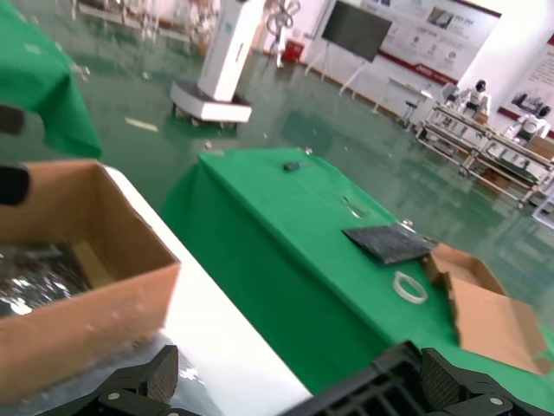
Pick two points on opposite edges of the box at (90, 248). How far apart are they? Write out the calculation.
Physical span: about 28.0 cm
Edges: (90, 161), (90, 365)
Apparent span = 365 - 161 = 204 px
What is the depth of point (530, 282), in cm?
336.7
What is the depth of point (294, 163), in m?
1.273
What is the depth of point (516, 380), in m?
0.766
